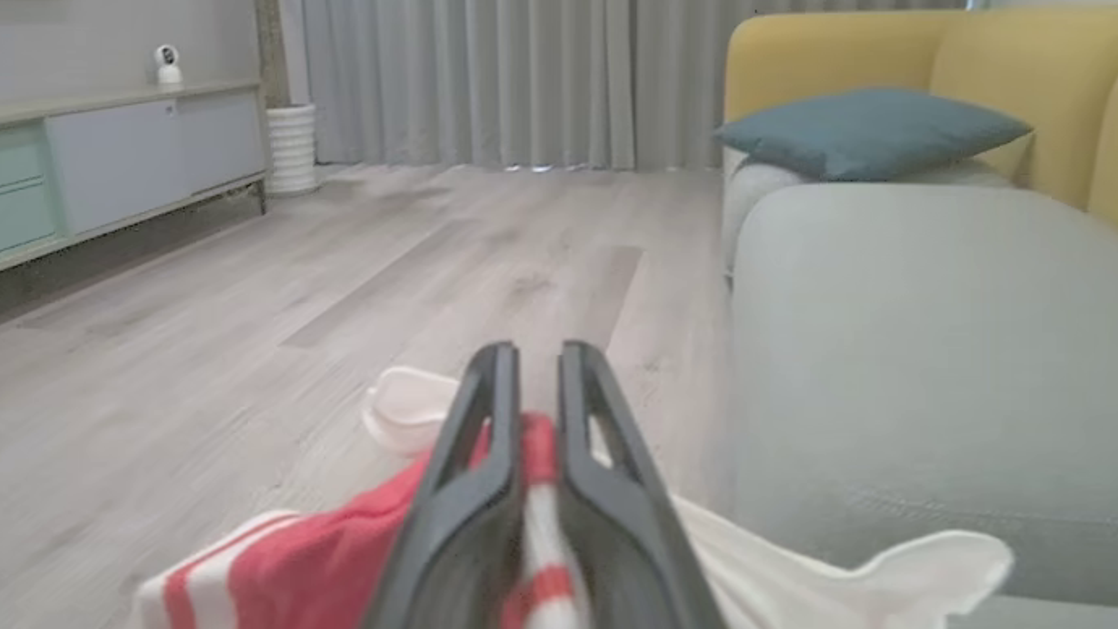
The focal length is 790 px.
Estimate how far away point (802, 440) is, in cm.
66.3
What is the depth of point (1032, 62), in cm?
169.1
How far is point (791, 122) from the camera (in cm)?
173.3
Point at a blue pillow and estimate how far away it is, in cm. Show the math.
Location: (861, 136)
Edge pixels: (718, 135), (1023, 135)
Size in the image = 1023 - 718 = 305 px
Actual size: about 63.0 cm
Depth = focal length * actual size / size in the image = 790 * 63.0 / 305 = 163.2 cm
